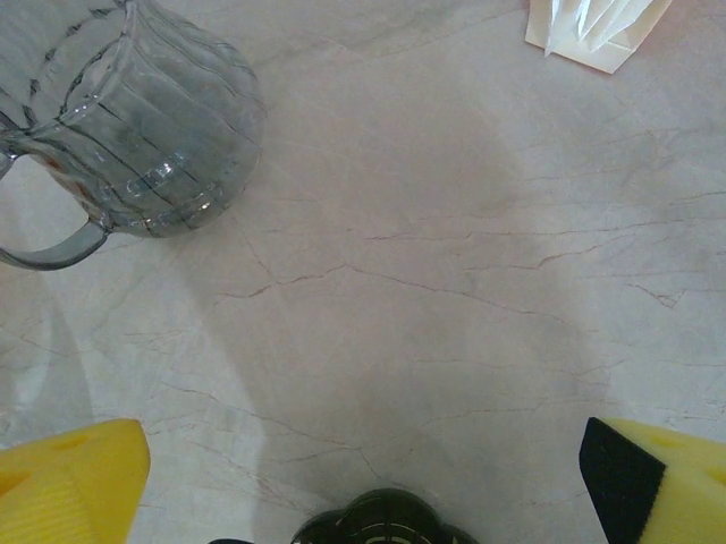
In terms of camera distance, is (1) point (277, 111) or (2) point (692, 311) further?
(1) point (277, 111)

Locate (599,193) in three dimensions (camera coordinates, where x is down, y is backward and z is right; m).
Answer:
(-0.037, -0.205, 0.112)

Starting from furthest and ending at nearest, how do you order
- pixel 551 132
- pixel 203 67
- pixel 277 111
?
pixel 277 111, pixel 551 132, pixel 203 67

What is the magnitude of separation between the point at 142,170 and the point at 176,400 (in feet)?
0.375

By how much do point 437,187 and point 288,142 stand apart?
81 mm

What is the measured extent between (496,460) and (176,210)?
0.182 meters

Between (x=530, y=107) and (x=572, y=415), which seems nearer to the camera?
(x=572, y=415)

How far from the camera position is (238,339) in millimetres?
222

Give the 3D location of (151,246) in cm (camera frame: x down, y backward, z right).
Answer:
(-1.4, -23.7, -11.0)

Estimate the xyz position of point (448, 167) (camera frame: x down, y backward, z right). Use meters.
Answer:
(-0.052, -0.218, 0.044)

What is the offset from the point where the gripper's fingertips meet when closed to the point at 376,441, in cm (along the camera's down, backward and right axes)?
(4.2, -11.2, 0.7)

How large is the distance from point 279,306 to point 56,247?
0.349 ft

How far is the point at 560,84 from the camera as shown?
0.214m

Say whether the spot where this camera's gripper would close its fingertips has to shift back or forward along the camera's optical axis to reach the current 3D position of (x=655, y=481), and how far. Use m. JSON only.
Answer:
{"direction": "back", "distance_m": 0.021}

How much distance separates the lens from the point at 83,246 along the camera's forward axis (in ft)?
0.693

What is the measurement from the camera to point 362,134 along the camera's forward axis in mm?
227

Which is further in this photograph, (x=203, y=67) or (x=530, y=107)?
(x=530, y=107)

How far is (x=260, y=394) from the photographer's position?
0.217m

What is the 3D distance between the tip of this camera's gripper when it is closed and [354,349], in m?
0.120

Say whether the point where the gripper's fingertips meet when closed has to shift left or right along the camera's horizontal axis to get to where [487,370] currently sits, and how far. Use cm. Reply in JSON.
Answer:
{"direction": "right", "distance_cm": 5.7}

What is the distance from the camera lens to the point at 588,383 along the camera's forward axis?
0.194m

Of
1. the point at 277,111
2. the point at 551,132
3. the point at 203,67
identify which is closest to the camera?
the point at 203,67

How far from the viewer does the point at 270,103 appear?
9.35 inches

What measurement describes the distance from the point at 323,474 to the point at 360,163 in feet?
0.495

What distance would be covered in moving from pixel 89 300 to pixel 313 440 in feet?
0.467

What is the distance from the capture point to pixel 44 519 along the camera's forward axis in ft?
0.215

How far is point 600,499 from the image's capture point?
0.087 m
